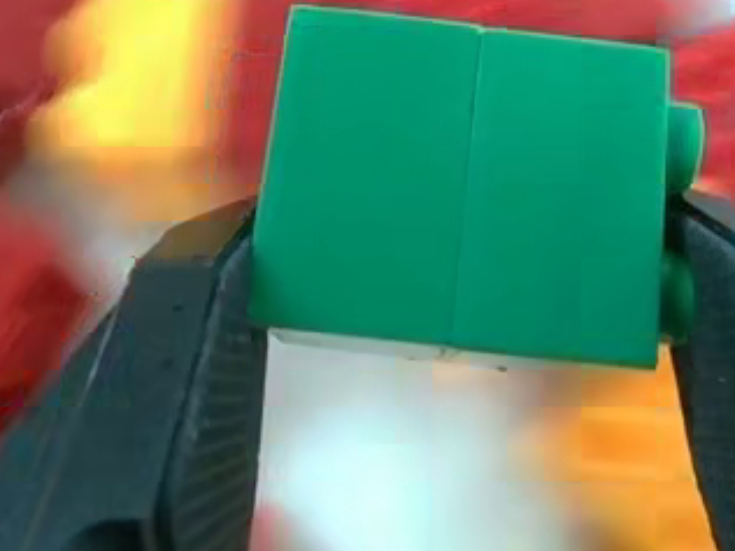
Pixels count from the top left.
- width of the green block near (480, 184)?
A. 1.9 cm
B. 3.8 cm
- B.
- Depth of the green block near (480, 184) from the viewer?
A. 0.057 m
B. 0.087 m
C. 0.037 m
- B.
